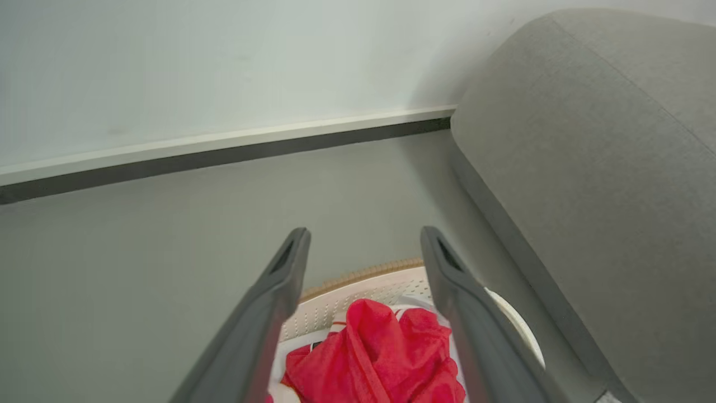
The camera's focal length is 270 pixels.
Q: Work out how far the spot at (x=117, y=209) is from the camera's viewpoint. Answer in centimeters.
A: 43.1 cm.
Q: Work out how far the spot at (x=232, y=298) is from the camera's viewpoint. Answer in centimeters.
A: 39.2 cm.
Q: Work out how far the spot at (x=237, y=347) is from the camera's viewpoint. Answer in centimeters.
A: 6.1 cm.
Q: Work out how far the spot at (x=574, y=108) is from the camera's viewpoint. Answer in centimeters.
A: 32.2 cm.
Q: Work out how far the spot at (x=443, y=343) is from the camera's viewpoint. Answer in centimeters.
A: 28.6 cm.
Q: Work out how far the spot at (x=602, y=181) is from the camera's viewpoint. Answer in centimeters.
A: 30.7 cm.
